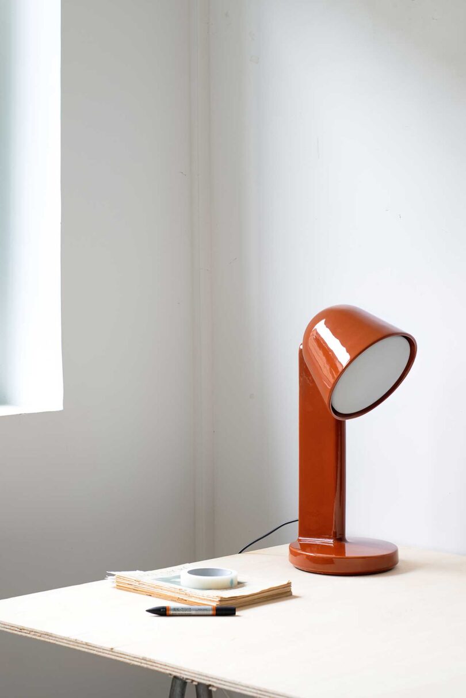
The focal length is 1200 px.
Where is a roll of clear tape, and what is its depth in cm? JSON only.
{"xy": [208, 578], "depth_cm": 182.2}
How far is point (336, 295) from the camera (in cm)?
236.1
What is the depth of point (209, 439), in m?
2.60
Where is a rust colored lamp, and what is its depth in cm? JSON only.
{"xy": [325, 408], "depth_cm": 207.3}
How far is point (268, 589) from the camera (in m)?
1.81
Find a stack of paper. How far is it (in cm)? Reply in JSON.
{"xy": [201, 597], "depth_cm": 177.0}
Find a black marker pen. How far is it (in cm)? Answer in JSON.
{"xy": [193, 610], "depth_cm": 173.5}
